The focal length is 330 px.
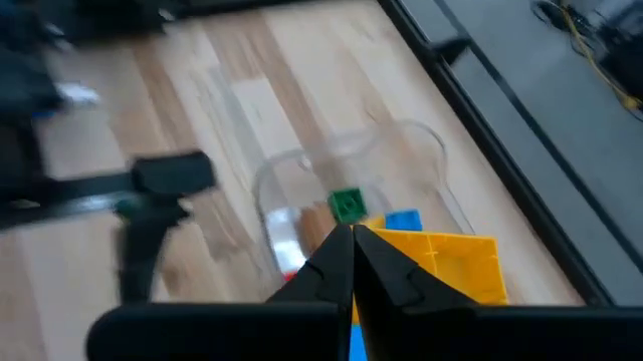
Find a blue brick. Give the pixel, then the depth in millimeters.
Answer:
(402, 221), 304 millimeters

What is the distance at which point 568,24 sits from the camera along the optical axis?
228.0cm

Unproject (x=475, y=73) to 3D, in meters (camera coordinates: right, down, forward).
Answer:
(0.927, -0.647, 1.945)

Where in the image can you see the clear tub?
(302, 191)

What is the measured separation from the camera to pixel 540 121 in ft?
6.052

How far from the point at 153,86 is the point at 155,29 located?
0.249ft

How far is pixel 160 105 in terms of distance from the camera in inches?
13.62

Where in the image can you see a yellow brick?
(442, 263)

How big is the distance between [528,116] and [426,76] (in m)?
1.767

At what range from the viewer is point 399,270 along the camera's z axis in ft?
0.237

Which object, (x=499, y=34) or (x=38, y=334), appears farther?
(x=499, y=34)

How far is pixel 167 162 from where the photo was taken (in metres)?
0.145

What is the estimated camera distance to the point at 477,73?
1.949m

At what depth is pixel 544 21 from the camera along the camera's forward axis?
7.474 ft

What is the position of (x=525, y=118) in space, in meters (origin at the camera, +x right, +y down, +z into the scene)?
(1.180, -0.362, 1.868)

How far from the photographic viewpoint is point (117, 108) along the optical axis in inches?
13.10

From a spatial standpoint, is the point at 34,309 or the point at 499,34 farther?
the point at 499,34

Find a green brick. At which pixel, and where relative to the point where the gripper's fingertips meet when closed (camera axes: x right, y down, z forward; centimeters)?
[347,204], offset (1.6, 0.4, 21.6)

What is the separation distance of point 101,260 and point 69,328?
54 mm

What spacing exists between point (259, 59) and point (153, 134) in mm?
158

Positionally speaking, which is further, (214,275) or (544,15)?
(544,15)
